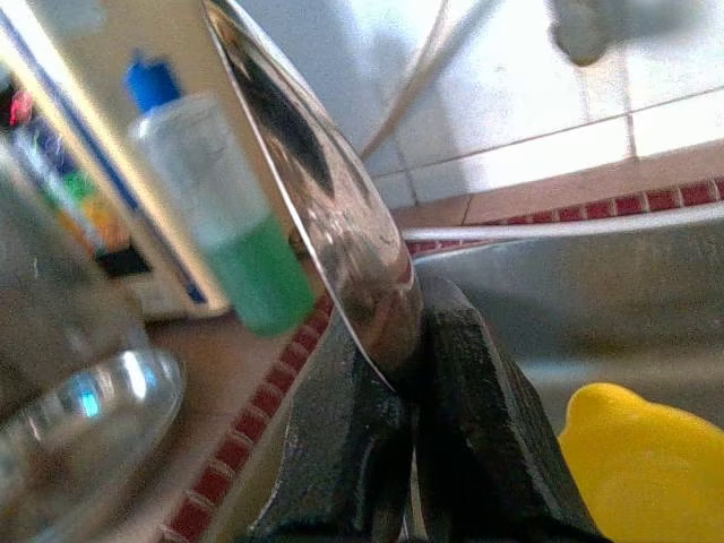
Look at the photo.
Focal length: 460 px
> what is distance of pixel column 285, row 301 to the camera
Roughly 33.8 cm from the viewpoint.
> Is it pixel column 618, row 74 or pixel column 589, row 19 that's farther from the camera?
Pixel column 618, row 74, it's more distant.
> Work out how far pixel column 379, row 395 is from the camera's viewpoint.
The camera is 6.1 cm from pixel column 379, row 395.
> Estimate how far pixel column 100, row 390 lies from pixel column 32, row 226 in the physical scene.
~13.4 cm
> the camera and pixel column 100, row 390 less than 20 cm apart? (Y/N)
N
> What's the as-the-crow-flies distance from pixel column 589, row 19 to pixel column 618, row 74?
I'd say 8.9 cm.
> Pixel column 203, row 296 closer than 30 cm to the lens? (Y/N)
N
